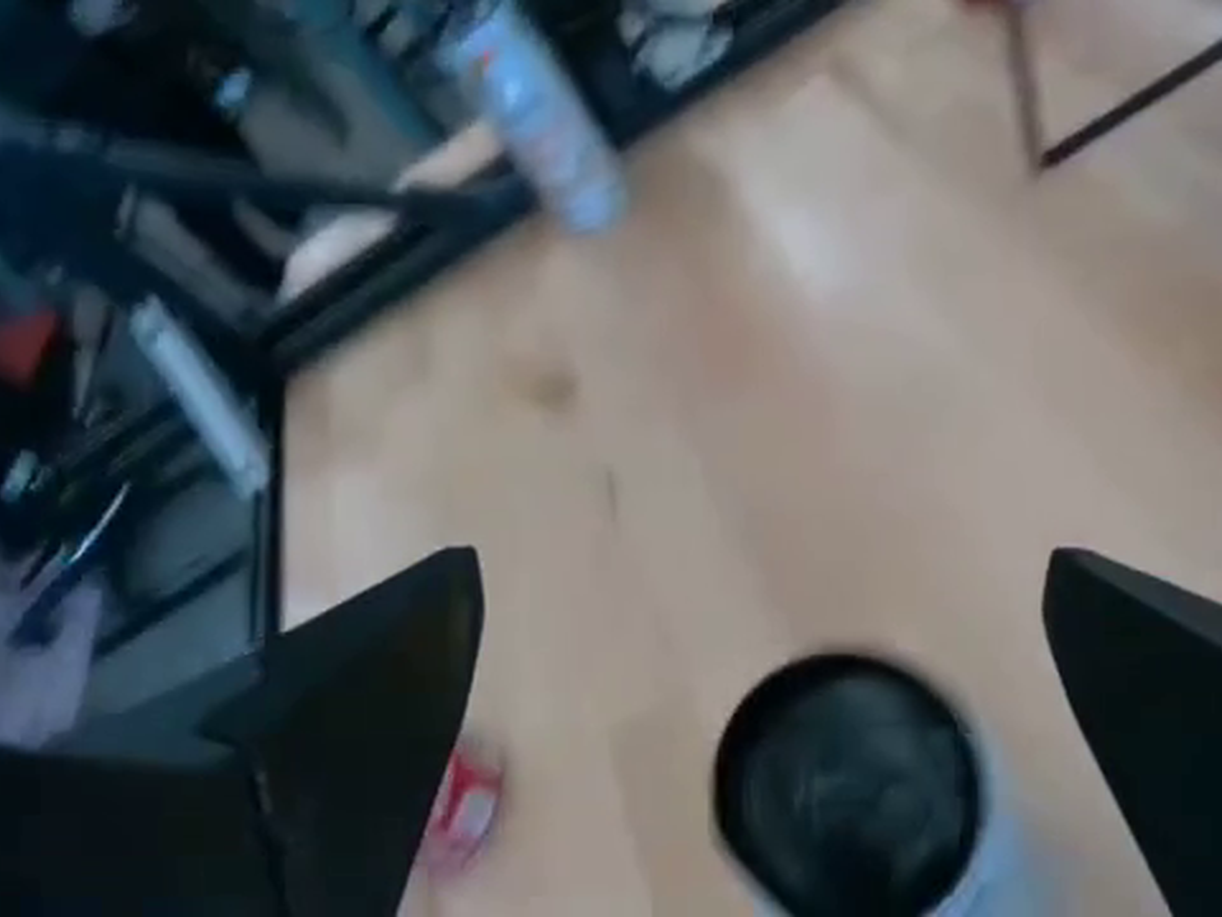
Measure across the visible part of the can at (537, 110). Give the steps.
Actual size ≈ 5.3 cm
Endpoints: (501, 138), (570, 86)
Apparent size = √((570 - 501)² + (138 - 86)²) = 86 px
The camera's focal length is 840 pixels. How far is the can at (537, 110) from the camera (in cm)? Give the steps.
Depth = focal length · actual size / apparent size = 840 · 5.3 / 86 = 51.8 cm
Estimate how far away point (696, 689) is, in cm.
36.0
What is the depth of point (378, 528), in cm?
51.7
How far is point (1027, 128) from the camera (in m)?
0.449
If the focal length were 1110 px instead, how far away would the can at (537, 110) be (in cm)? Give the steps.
Depth = focal length · actual size / apparent size = 1110 · 5.3 / 86 = 68.4 cm
